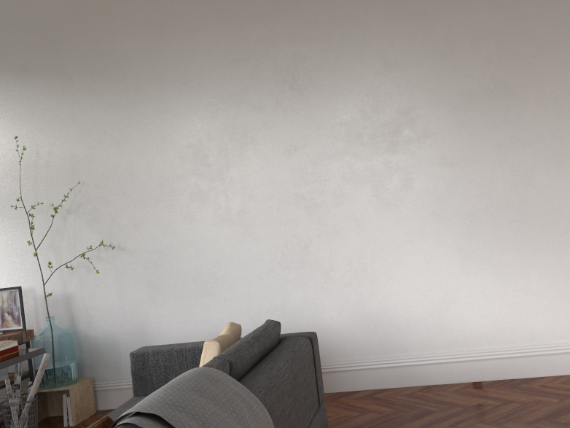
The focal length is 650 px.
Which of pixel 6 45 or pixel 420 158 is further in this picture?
pixel 6 45

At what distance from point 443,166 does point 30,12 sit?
372 centimetres

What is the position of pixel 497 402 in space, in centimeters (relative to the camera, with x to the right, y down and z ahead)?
(144, 127, 429)

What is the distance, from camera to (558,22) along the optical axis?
478 centimetres

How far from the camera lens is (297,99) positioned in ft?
17.0

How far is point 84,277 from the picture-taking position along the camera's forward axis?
219 inches

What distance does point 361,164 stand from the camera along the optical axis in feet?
16.7

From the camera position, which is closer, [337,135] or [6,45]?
[337,135]

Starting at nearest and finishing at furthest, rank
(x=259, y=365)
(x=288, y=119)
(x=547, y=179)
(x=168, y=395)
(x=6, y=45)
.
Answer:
(x=168, y=395) < (x=259, y=365) < (x=547, y=179) < (x=288, y=119) < (x=6, y=45)

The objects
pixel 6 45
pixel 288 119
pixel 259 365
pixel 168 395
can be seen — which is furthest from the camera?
pixel 6 45

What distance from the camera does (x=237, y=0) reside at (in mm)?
5286

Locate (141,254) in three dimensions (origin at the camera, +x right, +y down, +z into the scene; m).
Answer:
(-1.20, 0.34, 5.46)

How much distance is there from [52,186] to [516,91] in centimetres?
388

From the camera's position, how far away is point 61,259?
221 inches

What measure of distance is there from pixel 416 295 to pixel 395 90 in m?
1.61

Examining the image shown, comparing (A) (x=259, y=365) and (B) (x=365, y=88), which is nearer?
(A) (x=259, y=365)

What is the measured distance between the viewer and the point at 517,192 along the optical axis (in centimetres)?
484

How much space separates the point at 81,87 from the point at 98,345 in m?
2.19

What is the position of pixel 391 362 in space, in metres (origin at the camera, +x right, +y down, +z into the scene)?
(0.83, 1.17, 5.01)

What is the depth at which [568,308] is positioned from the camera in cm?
476

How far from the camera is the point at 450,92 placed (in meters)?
4.94

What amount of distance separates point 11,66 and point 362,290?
356cm

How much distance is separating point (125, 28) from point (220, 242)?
196cm
